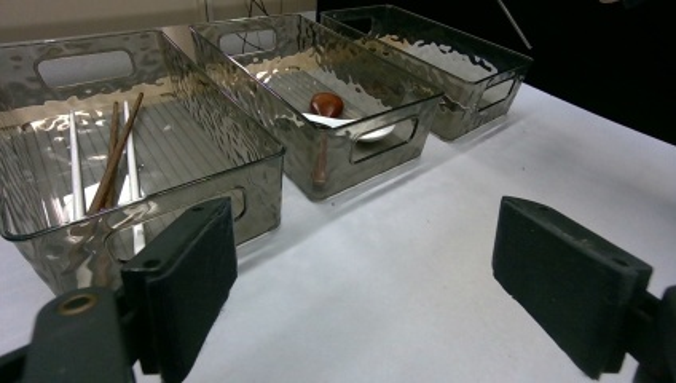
[request] Could you estimate how far the point at (88,149) is from the camera?
a) 19.1 inches
b) 12.8 inches
c) 28.4 inches
[reply] b
[request] depth of the point at (560,209)
a) 19.2 inches
b) 13.6 inches
c) 9.7 inches
[reply] b
[request] The point at (670,248) or the point at (512,138): which one is nearer the camera?
a) the point at (512,138)
b) the point at (670,248)
[reply] b
[request] Distance from the point at (560,209) to the point at (88,149)?
a) 10.0 inches
b) 18.3 inches
[reply] b
[request] Please compare the point at (222,35) and the point at (246,74) and say which is nearer to the camera.
a) the point at (246,74)
b) the point at (222,35)
[reply] a
[request] How far is the point at (246,74) from the point at (469,109)?
a) 9.7 inches
b) 4.4 inches
[reply] a
